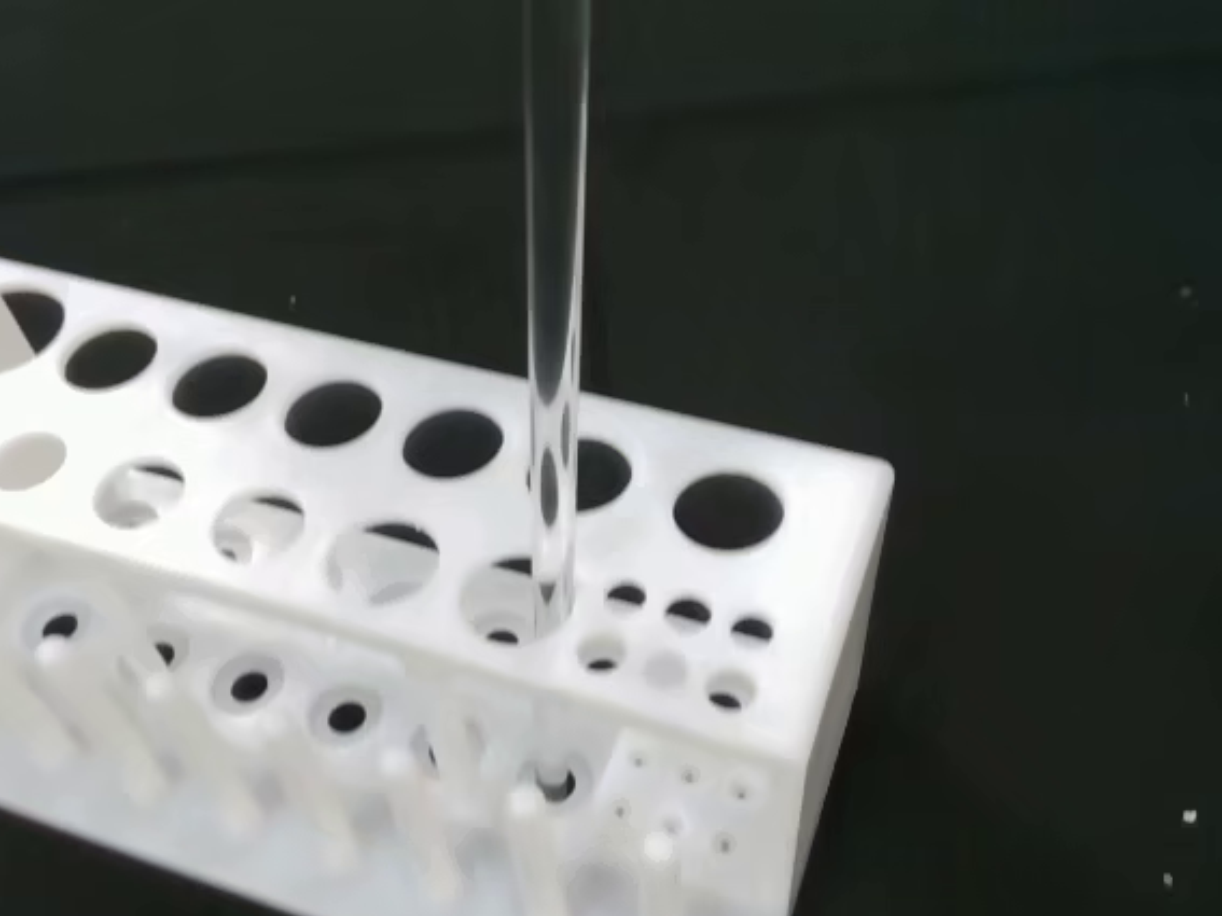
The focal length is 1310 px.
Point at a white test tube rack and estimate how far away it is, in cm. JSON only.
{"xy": [811, 649], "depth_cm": 23.7}
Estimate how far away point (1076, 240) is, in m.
0.420
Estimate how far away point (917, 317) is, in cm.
40.5
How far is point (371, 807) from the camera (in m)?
0.315
